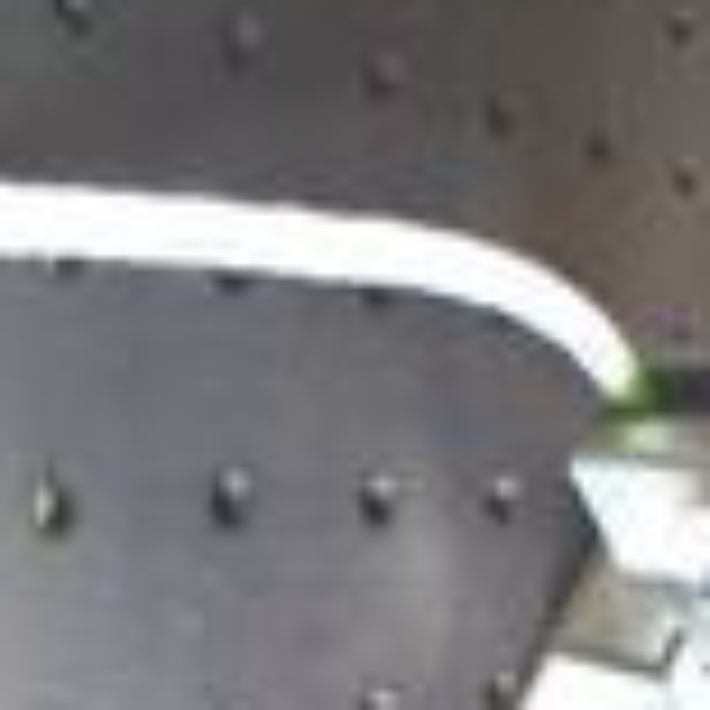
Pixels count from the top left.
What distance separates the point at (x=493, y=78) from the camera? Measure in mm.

It's 161 mm away.

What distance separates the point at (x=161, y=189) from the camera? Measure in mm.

It's 128 mm away.

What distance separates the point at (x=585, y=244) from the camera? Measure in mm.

It's 171 mm away.

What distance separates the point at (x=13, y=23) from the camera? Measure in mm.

It's 118 mm away.

